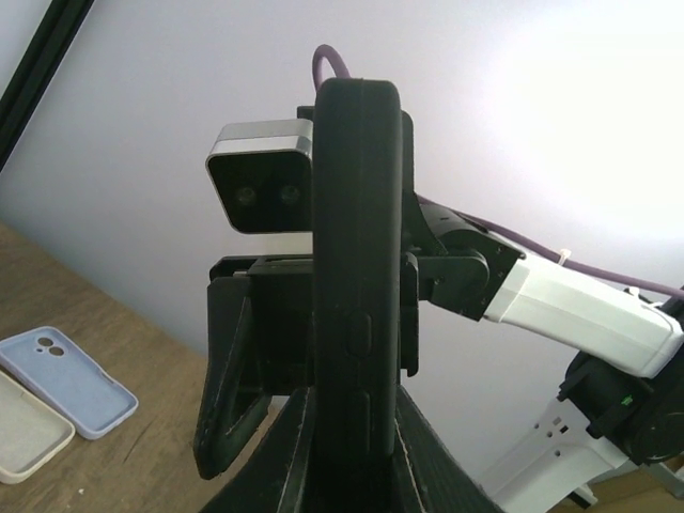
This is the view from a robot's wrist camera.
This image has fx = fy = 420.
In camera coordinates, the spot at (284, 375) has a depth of 208 millimeters.
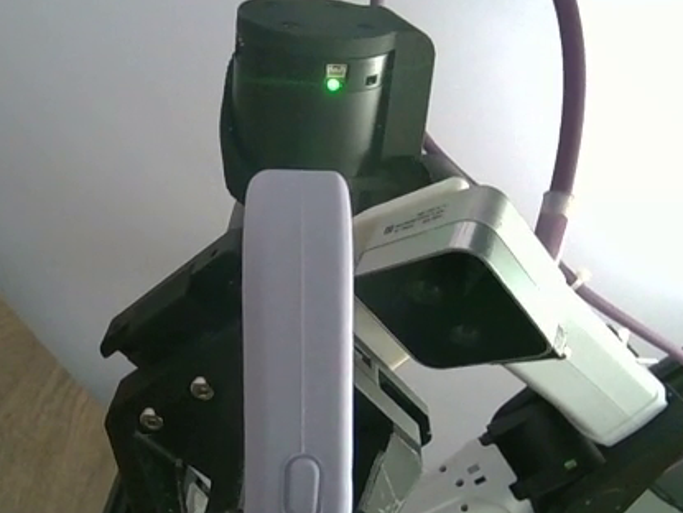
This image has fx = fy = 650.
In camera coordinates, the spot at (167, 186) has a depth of 694 millimeters.
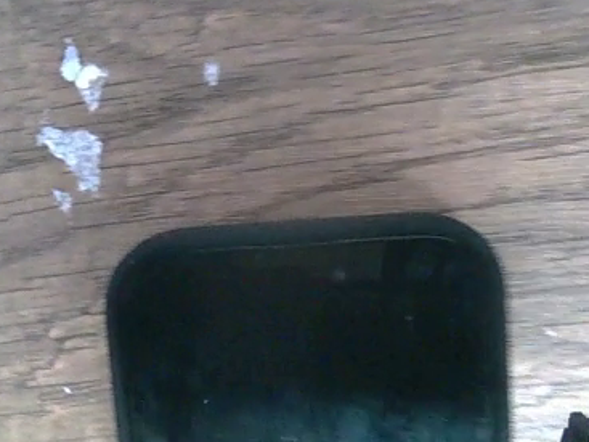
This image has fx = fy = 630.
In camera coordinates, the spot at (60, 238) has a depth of 130 millimeters.
